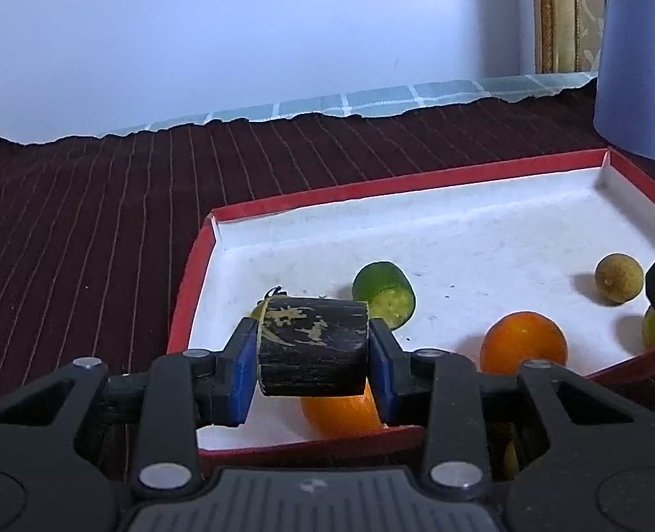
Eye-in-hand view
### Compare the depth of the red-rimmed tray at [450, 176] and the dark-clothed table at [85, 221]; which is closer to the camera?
The red-rimmed tray

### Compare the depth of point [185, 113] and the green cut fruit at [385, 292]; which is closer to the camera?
The green cut fruit at [385, 292]

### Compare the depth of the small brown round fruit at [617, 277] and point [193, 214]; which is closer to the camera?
The small brown round fruit at [617, 277]

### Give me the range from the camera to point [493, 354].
22.1 centimetres

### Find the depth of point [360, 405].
20.7 centimetres

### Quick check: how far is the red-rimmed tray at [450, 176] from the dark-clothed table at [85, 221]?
32.8 centimetres

